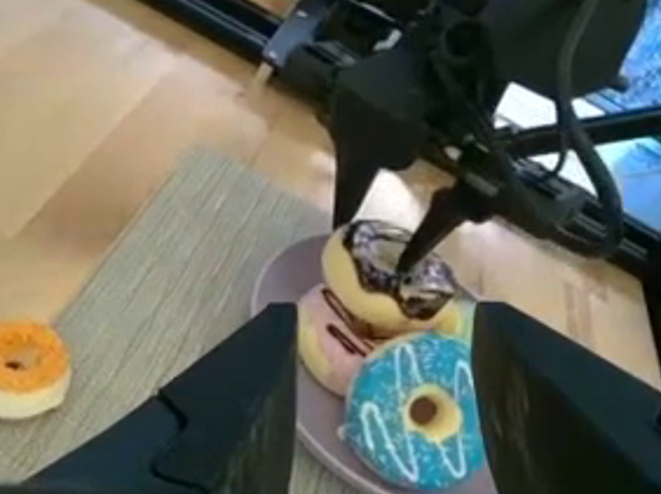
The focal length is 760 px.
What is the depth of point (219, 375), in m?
0.08
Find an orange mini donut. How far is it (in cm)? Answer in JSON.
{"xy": [15, 361], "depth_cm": 35.4}
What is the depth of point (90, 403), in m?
0.38
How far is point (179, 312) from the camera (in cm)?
44.9
